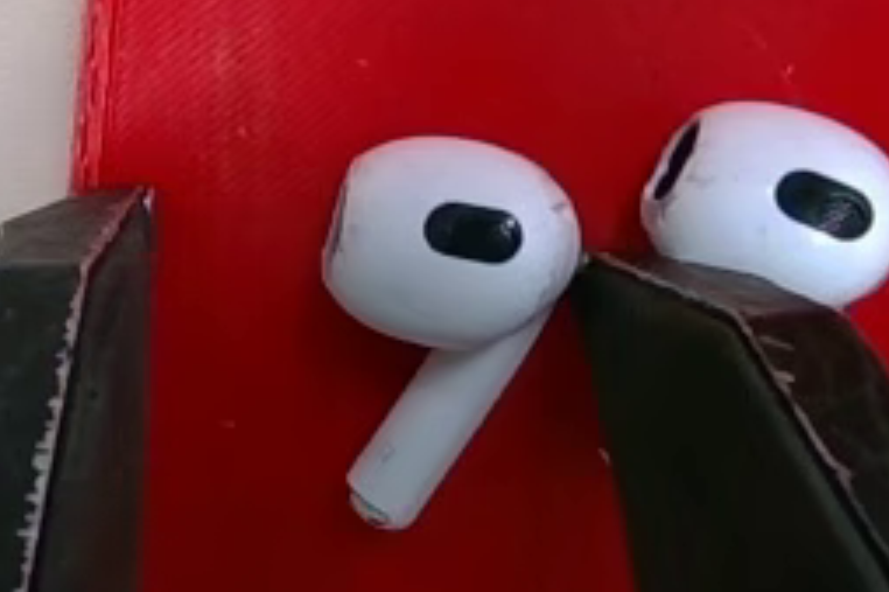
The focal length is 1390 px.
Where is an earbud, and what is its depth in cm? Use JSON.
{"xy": [449, 250], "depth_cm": 9.4}
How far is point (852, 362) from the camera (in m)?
0.079
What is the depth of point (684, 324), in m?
0.090
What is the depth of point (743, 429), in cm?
7.8
